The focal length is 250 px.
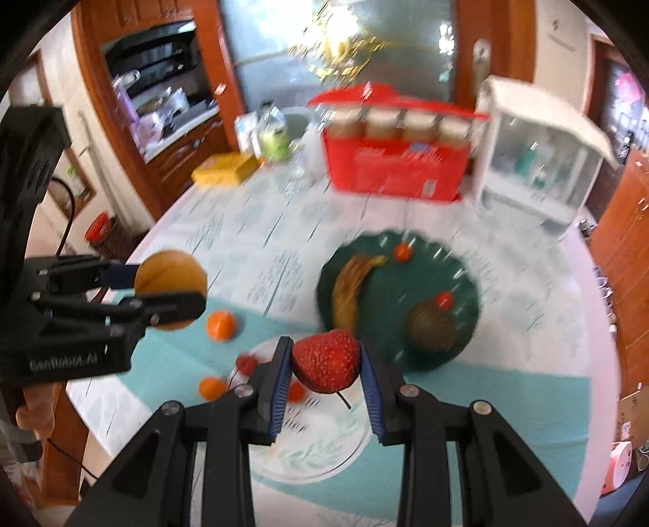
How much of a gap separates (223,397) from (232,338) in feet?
0.974

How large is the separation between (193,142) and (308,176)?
4.313 ft

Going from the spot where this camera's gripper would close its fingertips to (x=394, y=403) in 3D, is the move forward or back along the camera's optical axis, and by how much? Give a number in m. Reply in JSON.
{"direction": "back", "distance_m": 0.054}

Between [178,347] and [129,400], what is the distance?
146 mm

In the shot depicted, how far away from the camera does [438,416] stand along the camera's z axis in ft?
0.209

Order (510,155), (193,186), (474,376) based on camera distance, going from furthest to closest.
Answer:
(193,186) > (510,155) > (474,376)

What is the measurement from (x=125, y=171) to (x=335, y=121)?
4.027 ft

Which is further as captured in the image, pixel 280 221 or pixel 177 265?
pixel 280 221

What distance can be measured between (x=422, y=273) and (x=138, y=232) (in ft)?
5.644

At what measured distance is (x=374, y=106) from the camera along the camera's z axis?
0.356 metres

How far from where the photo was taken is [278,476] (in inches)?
8.90

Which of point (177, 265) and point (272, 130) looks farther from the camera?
point (272, 130)

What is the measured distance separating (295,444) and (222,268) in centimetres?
32.2

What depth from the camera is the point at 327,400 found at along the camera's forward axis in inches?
11.11

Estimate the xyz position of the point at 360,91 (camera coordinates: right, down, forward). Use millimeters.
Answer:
(64, -341, 352)

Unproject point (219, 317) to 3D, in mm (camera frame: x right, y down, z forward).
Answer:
(-152, 55, 329)

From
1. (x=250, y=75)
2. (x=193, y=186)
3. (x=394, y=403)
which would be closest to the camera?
(x=394, y=403)

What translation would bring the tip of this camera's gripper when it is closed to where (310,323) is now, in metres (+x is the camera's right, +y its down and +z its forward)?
(-0.022, 0.027, 0.220)

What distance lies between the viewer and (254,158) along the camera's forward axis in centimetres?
62.0

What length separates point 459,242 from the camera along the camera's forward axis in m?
0.408

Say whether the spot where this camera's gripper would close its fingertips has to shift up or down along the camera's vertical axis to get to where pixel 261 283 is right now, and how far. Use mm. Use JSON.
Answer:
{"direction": "up", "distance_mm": 28}

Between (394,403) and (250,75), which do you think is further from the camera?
(250,75)

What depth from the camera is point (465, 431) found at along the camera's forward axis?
62mm

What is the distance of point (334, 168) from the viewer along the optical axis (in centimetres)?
47.3

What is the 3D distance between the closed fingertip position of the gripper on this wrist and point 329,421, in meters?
0.194

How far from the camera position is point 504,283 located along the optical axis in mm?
344

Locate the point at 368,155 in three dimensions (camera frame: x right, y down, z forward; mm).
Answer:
(81, -230, 417)
